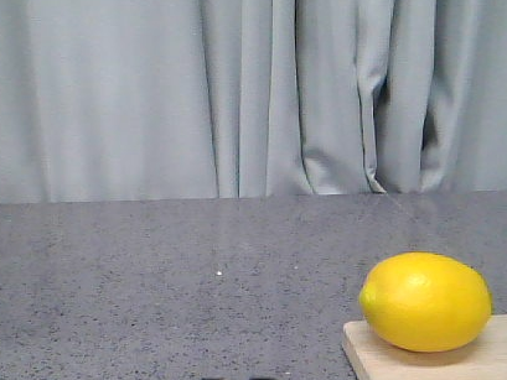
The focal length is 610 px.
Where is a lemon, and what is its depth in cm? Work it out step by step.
Pixel: (428, 303)
Endpoints: (360, 302), (491, 302)
Size in the image = 491 - 360 = 131 px
Real size: about 8.1 cm
Distance = focal length * real size / size in the image = 610 * 8.1 / 131 = 37.7 cm
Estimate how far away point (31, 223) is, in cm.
64.6
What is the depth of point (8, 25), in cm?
63.5
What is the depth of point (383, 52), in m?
0.663
